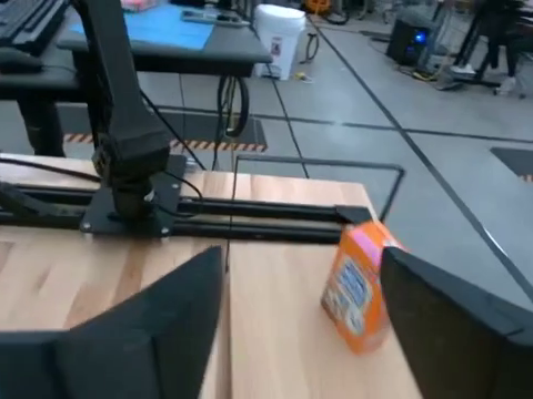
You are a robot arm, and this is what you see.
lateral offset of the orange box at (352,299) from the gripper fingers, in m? The TCP must translate sideways to align with the orange box at (352,299), by 0.073 m to the right.
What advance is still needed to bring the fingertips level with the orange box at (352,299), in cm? Moving straight along its axis, the tool tip reaches the level of the orange box at (352,299) after 21.2 cm.
